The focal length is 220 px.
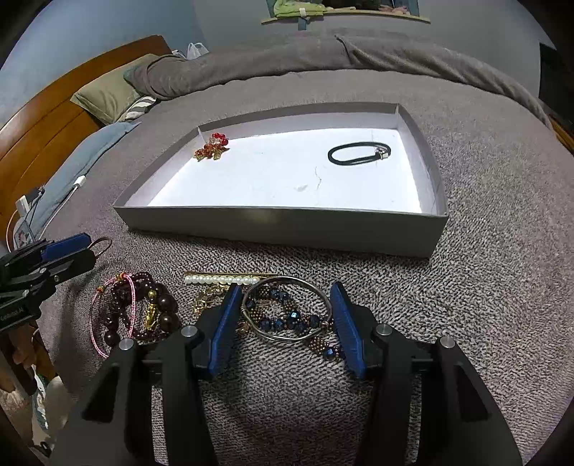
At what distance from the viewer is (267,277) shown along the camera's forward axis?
0.132 m

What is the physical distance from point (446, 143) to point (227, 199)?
0.255 metres

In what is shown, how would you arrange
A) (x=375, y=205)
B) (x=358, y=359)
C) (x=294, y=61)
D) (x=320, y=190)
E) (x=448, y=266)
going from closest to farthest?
(x=358, y=359)
(x=448, y=266)
(x=375, y=205)
(x=320, y=190)
(x=294, y=61)

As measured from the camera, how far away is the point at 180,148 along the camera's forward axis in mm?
276

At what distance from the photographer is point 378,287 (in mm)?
112

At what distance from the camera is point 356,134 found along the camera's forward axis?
22.6 cm

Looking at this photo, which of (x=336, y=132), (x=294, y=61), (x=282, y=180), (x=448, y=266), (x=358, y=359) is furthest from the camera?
(x=294, y=61)

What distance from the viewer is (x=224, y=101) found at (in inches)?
19.15

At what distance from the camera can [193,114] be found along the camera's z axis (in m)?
0.483

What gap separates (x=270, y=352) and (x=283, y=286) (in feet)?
0.132

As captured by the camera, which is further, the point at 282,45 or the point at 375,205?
the point at 282,45

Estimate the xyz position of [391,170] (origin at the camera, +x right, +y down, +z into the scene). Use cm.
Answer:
(9.5, -5.7, 17.4)

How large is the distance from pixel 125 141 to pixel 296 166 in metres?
0.706

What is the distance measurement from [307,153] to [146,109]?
1.057 meters

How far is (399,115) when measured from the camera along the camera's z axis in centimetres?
20.1

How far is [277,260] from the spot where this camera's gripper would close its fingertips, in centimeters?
2.4

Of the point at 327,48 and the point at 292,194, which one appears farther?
the point at 327,48

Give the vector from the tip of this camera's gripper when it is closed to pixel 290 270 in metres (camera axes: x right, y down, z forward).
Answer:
(0.002, -0.015, 0.005)

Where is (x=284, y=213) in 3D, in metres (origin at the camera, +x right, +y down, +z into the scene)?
(0.000, -0.011, 0.119)

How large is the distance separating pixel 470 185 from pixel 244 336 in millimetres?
220

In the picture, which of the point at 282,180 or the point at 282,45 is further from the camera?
the point at 282,45

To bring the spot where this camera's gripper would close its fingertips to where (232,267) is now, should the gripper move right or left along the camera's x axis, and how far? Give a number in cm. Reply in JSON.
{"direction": "left", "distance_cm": 3.6}

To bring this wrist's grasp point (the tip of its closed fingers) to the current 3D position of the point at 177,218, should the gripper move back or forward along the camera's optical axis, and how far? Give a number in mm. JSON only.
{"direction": "forward", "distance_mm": 24}

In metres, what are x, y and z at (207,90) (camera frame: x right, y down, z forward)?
(-0.295, -0.553, 0.677)

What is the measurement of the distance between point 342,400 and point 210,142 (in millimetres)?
305

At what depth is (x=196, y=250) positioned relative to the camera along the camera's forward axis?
162 millimetres

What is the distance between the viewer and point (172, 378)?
0.051 m
